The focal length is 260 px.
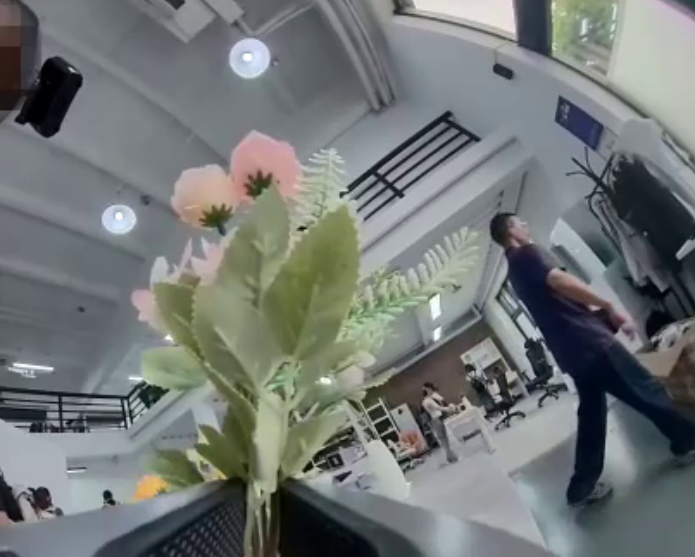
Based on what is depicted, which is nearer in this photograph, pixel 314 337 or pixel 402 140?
pixel 314 337

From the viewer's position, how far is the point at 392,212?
2.75 metres

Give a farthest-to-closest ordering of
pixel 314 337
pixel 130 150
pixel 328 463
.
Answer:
pixel 130 150
pixel 328 463
pixel 314 337

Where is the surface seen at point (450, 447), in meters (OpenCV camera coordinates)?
(1.711, 2.391, 3.445)

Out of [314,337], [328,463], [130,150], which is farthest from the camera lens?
[130,150]

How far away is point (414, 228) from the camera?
2674mm

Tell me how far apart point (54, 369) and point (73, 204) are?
482.0 centimetres

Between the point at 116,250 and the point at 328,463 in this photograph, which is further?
the point at 116,250

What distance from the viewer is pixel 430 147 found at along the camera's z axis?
331.1cm

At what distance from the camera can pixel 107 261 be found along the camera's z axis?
153.11 inches

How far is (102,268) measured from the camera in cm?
387.4

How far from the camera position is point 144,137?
3201 millimetres

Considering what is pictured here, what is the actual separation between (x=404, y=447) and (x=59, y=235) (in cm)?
799.6

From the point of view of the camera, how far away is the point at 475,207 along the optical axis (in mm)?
2814

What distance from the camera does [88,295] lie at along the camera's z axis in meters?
3.87

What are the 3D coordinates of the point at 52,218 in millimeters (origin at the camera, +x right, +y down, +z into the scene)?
(-4848, -1490, 2786)

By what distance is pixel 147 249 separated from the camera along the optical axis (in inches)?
170.60

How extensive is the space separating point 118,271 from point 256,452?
242.64 inches

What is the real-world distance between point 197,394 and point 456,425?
3.79 meters

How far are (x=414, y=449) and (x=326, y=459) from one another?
3.23 metres

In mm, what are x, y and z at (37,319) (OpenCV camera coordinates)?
(-6598, 401, 3089)

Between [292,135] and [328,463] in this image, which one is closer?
[328,463]

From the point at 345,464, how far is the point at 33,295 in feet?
21.70
